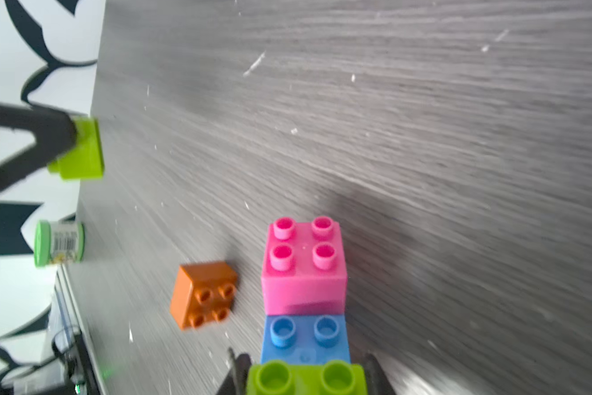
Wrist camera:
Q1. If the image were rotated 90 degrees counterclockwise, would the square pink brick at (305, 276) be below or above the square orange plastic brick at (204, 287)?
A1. Above

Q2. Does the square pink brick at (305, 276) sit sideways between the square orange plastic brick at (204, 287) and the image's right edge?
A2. Yes

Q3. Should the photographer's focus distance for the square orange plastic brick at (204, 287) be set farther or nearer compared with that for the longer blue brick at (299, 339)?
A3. Farther

